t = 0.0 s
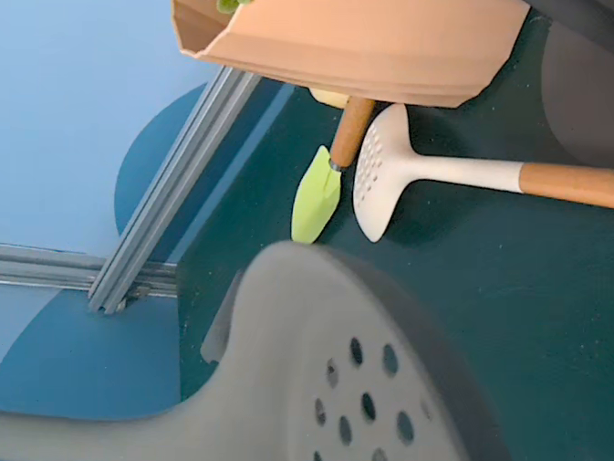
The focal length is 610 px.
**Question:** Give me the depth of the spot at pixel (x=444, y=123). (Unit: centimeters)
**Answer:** 47.4 cm

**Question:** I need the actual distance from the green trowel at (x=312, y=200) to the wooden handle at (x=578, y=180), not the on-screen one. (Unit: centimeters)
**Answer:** 34.2 cm

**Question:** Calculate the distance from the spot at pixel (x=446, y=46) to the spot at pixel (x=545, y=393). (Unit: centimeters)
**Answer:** 21.7 cm

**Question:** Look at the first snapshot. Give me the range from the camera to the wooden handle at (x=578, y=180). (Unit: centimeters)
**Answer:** 31.1 cm

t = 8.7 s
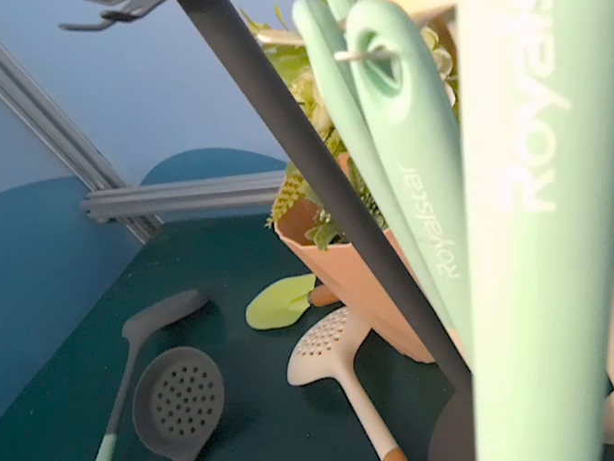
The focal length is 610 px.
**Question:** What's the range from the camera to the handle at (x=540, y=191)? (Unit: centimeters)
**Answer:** 5.2 cm

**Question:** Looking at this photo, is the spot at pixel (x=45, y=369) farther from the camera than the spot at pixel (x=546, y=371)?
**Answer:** yes

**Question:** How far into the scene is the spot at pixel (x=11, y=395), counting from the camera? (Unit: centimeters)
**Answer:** 100.7 cm

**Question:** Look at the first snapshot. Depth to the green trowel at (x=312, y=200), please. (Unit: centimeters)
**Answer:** 62.5 cm

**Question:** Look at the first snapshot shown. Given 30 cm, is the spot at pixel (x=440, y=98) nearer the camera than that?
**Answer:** no

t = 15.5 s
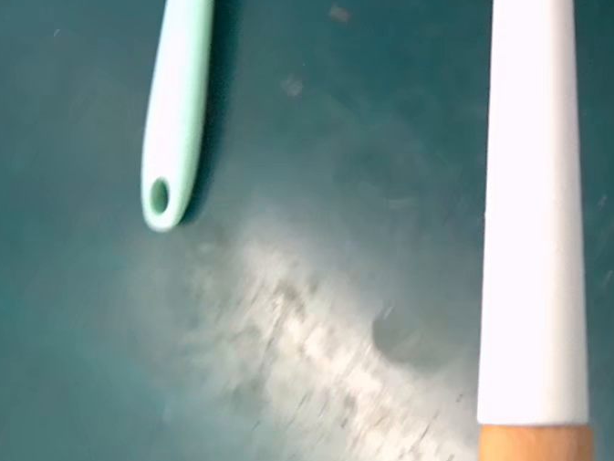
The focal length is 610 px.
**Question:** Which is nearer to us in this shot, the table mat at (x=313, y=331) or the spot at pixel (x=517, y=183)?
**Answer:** the spot at pixel (x=517, y=183)

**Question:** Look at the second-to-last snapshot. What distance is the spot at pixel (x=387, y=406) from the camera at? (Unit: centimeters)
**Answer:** 60.0 cm

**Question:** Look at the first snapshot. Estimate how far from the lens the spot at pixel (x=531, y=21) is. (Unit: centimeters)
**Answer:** 40.1 cm

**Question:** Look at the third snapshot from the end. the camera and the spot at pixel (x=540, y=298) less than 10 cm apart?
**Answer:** no

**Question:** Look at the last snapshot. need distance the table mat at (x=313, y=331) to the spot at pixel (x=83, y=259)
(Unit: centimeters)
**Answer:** 10.5 cm

